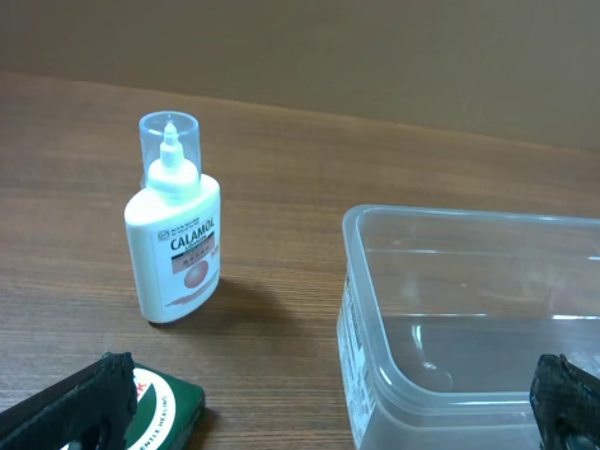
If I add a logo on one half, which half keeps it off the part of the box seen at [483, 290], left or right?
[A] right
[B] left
[B] left
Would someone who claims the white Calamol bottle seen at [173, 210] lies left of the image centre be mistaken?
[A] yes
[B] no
[B] no
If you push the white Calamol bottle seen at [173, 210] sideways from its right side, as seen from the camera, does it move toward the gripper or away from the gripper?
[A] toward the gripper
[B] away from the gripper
[B] away from the gripper
